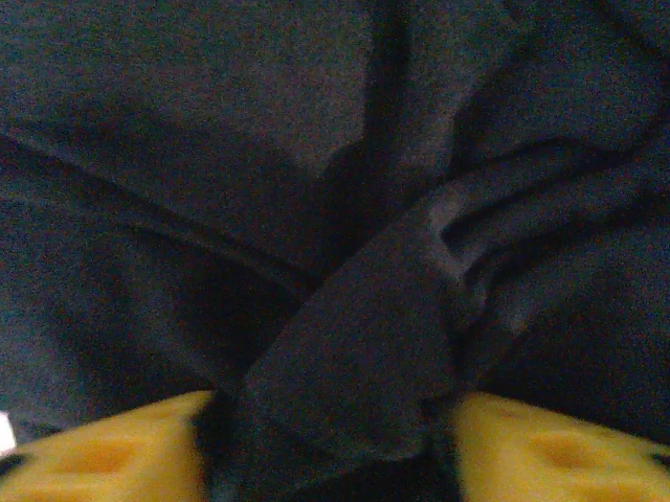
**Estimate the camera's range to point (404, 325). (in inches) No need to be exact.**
3

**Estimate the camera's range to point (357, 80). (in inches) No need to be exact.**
3

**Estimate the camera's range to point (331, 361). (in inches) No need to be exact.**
3

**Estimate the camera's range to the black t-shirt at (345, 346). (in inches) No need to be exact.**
3

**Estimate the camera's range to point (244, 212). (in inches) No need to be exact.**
3

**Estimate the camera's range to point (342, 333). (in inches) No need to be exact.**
3

